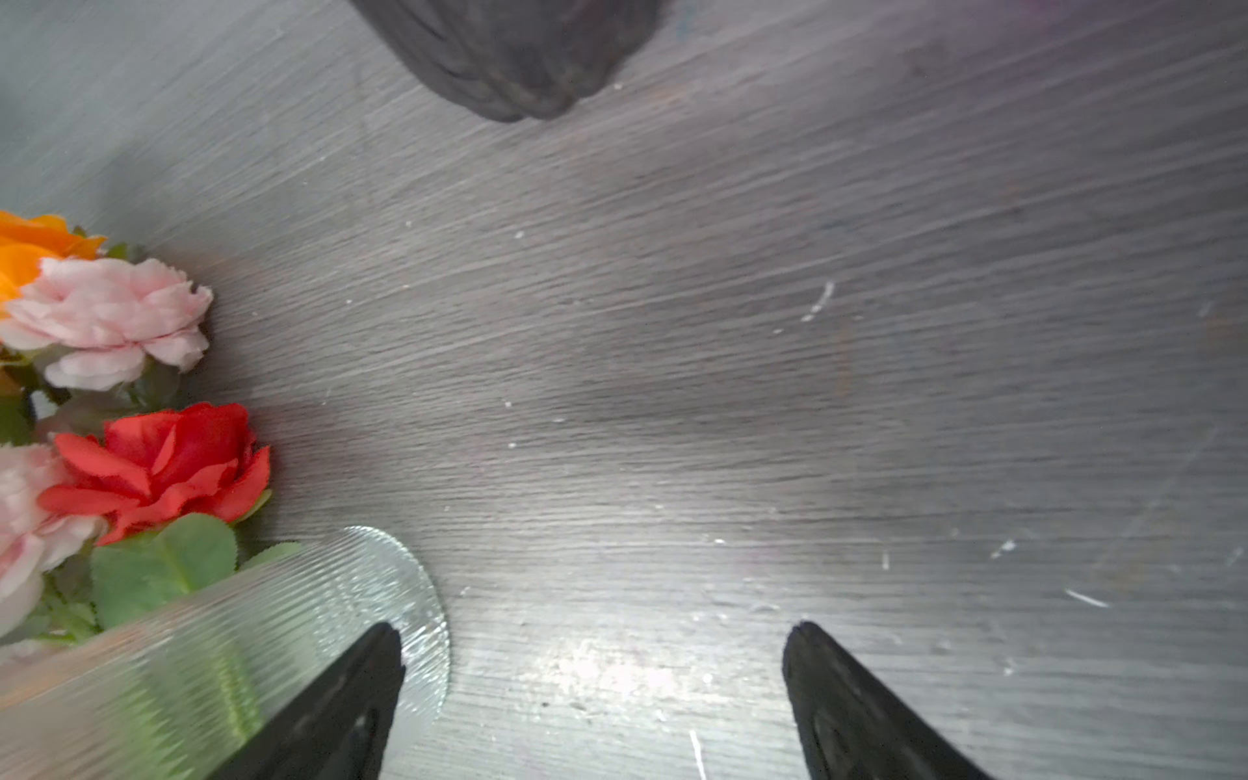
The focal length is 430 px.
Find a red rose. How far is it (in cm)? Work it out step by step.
Location: (175, 464)
Endpoints: (143, 415), (162, 524)
Apparent size = sqrt((162 - 143)^2 + (524 - 415)^2) = 111 px
True size: about 4.5 cm
Depth = focal length * true size / apparent size = 430 * 4.5 / 111 = 17.4 cm
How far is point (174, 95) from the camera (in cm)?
23.9
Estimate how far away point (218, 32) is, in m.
0.223
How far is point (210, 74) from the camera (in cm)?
22.6
